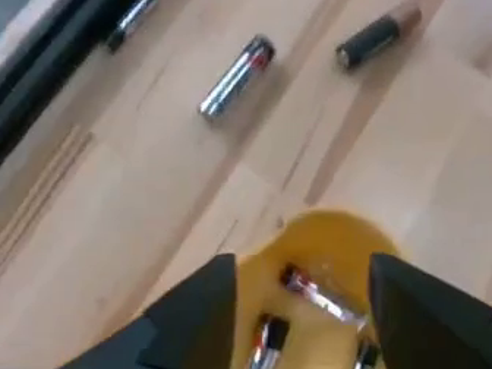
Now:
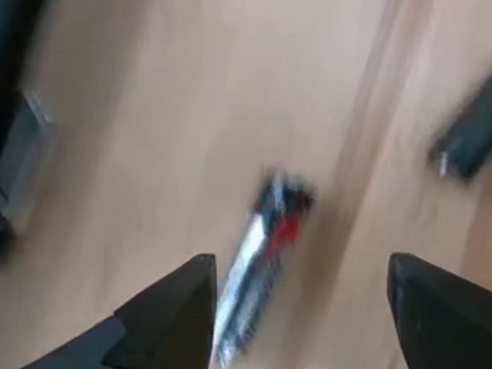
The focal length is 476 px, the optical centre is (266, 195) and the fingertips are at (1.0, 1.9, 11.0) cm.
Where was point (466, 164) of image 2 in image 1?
[353, 57]
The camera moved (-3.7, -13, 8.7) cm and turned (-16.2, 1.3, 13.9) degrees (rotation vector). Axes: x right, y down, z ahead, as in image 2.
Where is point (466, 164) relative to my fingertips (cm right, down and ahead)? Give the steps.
Match in image 1: (353, 57)
Lens distortion: small
Without the rotation = (353, 57) rotated by (16.2, -1.3, -13.9) degrees = (295, -124)
Shift in y = -124 - 164 = -288 px
Pixels from centre = -124 - 195 = -319 px
Depth = (focal length * move down - pixels from centre * move ahead) / shift = (476 * (-13) - (-319) * 8.7) / (-288) = (-6188 - (-2775.3)) / (-288) = -3412.7 / (-288) = 11.8 cm
Right of the camera = (x - centre x) * depth / focal length = (466 - 266) * 11.8 / 476 = 5.0 cm
Down from the camera = (y - centre y) * depth / focal length = (164 - 195) * 11.8 / 476 = -0.8 cm
Offset = (right, down, depth) - fingertips = (5.0, -0.8, 11.8) - (1.0, 1.9, 11.0) = (4.0, -2.7, 0.8) cm
Between the fingers? no
